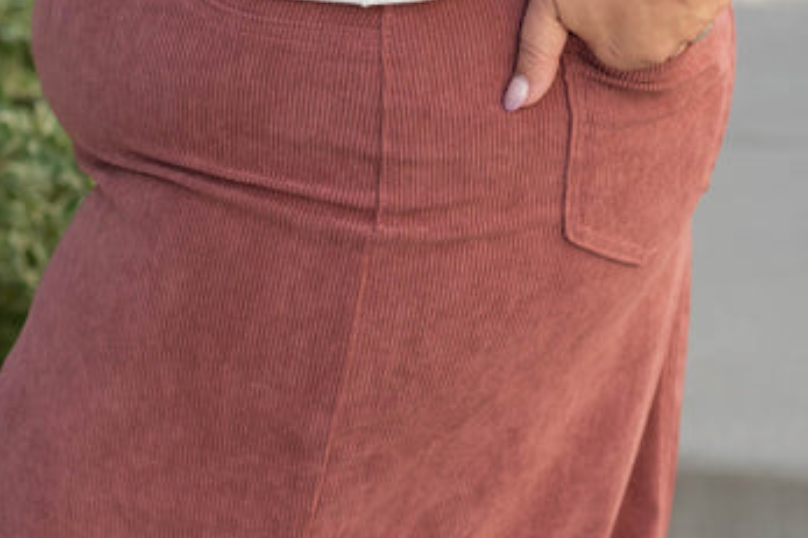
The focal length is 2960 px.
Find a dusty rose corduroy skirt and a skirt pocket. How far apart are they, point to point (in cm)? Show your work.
Dusty rose corduroy skirt: at (322, 469), depth ≈ 145.1 cm
Skirt pocket: at (643, 143), depth ≈ 144.9 cm
Gap in the image plane ≈ 22.4 cm
Depth gap = 145.1 - 144.9 = 0.2 cm
Total distance = sqrt(gap in the image plane^2 + depth gap^2) = sqrt(22.4^2 + 0.2^2) = 22.4 cm
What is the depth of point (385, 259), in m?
1.40
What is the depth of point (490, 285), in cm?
143.1
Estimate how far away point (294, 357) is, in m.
1.43
